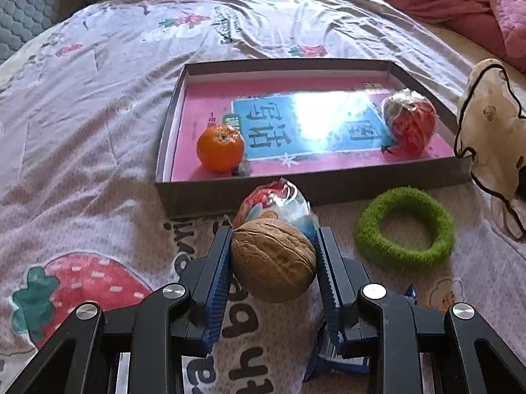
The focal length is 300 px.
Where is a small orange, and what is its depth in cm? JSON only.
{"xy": [219, 146], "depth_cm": 23.5}
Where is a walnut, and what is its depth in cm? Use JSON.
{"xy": [272, 257], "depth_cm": 10.1}
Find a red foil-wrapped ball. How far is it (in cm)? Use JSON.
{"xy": [408, 114], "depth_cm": 26.2}
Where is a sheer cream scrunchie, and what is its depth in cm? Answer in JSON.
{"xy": [499, 140], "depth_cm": 13.2}
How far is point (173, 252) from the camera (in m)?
0.189
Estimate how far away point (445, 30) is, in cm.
73.5
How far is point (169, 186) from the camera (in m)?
0.199
